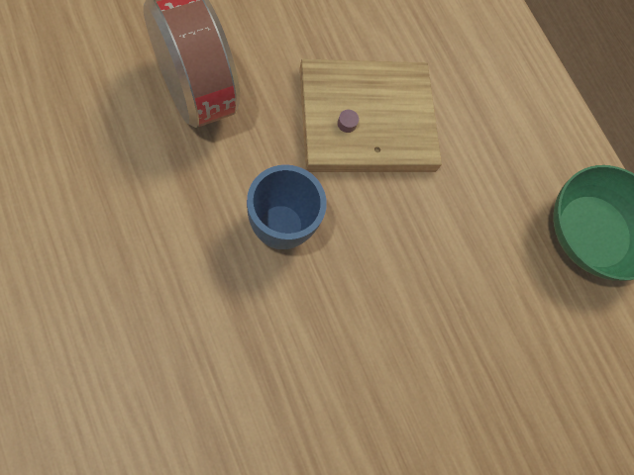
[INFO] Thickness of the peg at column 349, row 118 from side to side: 0.6in
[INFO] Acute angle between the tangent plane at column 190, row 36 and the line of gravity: 74 degrees
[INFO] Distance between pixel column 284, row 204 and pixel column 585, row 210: 8.8in
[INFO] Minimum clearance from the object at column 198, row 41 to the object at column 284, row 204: 2.0in
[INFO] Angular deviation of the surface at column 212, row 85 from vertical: 31 degrees
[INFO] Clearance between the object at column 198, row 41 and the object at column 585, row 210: 8.9in
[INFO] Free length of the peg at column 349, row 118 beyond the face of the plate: 0.3in
